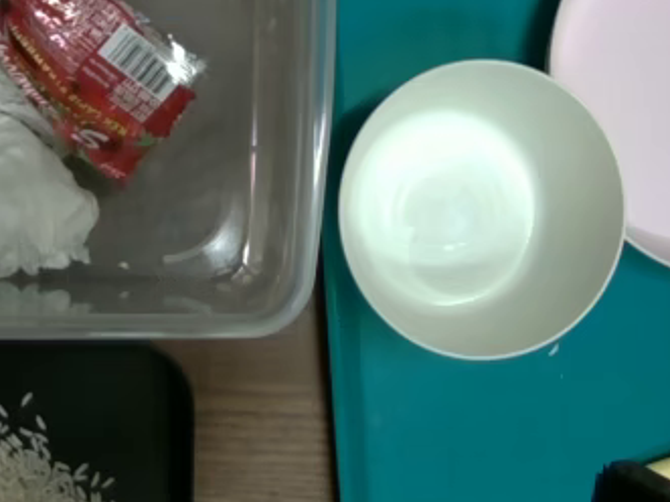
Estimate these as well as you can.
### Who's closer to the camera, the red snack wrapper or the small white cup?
Closer: the red snack wrapper

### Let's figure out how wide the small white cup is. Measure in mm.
I'd estimate 117 mm.

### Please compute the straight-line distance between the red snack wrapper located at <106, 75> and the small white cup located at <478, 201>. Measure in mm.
Around 173 mm.

